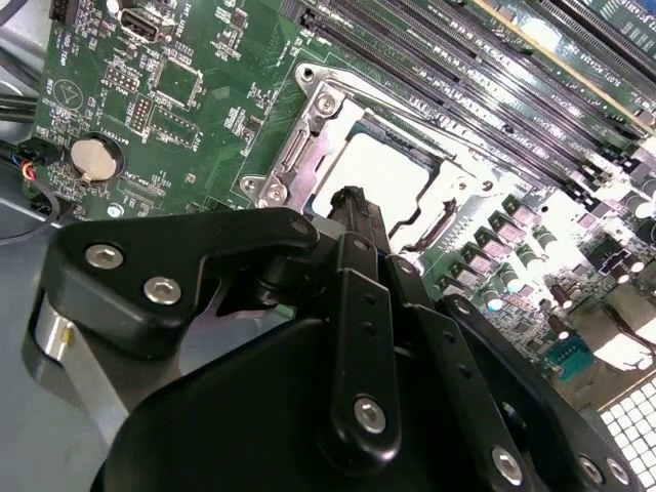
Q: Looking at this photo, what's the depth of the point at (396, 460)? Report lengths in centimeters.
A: 6.8 cm
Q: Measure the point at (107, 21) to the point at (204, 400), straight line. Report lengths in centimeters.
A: 16.2 cm
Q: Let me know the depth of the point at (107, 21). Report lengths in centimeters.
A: 15.8 cm
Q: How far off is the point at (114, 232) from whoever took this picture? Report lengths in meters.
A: 0.080 m
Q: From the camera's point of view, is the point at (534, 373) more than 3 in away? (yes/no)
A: yes
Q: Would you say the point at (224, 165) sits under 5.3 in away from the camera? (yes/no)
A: no
